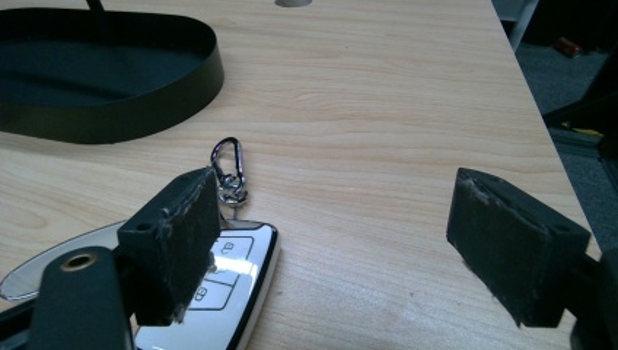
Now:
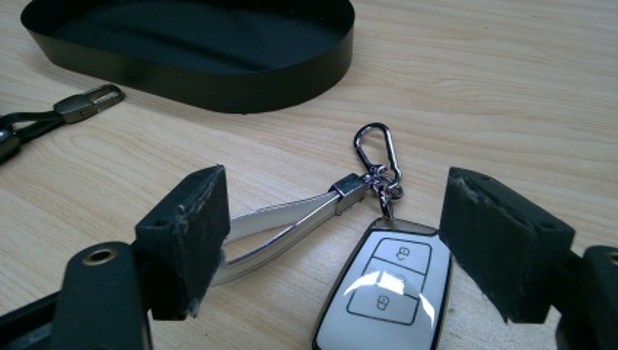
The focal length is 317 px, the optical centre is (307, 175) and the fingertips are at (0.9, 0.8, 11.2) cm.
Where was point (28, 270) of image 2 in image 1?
out of view
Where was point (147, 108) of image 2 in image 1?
[8, 148]
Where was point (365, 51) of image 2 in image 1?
[236, 75]
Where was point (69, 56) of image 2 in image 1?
out of view
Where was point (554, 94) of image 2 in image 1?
[394, 97]
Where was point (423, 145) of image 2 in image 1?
[275, 152]
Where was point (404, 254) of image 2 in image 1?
[228, 248]
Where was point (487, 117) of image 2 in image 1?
[335, 122]
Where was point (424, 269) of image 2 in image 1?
[244, 258]
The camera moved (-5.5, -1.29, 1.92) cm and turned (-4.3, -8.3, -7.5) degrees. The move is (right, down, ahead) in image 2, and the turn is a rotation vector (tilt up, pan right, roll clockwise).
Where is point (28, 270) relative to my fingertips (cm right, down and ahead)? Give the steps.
In image 1: out of view, so can't triangulate
Depth by eye: about 14.4 cm
Right of the camera = (x - centre x) * depth / focal length = (28 - 307) * 14.4 / 317 = -12.7 cm
Down from the camera = (y - centre y) * depth / focal length = (270 - 175) * 14.4 / 317 = 4.3 cm
Offset = (right, down, depth) - fingertips = (-12.7, 4.3, 14.4) - (0.9, 0.8, 11.2) = (-13.6, 3.5, 3.2) cm
Between the fingers? no
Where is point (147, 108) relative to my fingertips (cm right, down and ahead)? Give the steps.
In image 1: (8, 148)
Lens distortion: small
With the camera's turn undone = (8, 148) rotated by (4.3, 8.3, 7.5) degrees = (88, 96)
Shift in x = 88 - 147 = -59 px
Pixels from centre = 88 - 307 = -219 px
Depth = (focal length * move right - pixels from centre * move ahead) / shift = (317 * (-5.5) - (-219) * 1.92) / (-59) = (-1743.5 - (-420.48)) / (-59) = -1323.02 / (-59) = 22.4 cm
Right of the camera = (x - centre x) * depth / focal length = (147 - 307) * 22.4 / 317 = -11.3 cm
Down from the camera = (y - centre y) * depth / focal length = (108 - 175) * 22.4 / 317 = -4.7 cm
Offset = (right, down, depth) - fingertips = (-11.3, -4.7, 22.4) - (0.9, 0.8, 11.2) = (-12.2, -5.5, 11.2) cm
Between the fingers? no
